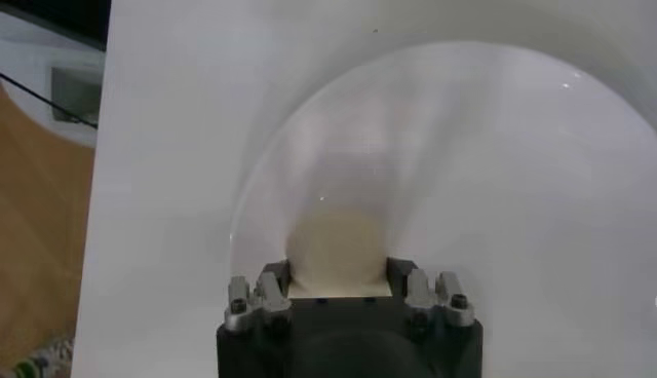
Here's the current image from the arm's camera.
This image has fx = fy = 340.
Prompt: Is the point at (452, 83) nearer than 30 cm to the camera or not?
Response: Yes.

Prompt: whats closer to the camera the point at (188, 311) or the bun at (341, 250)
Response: The bun at (341, 250).

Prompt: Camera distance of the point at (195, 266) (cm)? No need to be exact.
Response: Approx. 26 cm.

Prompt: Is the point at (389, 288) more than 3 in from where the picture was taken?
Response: Yes.

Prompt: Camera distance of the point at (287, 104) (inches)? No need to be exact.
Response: Approx. 10 in.

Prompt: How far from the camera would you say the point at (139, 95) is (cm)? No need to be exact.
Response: Approx. 26 cm.

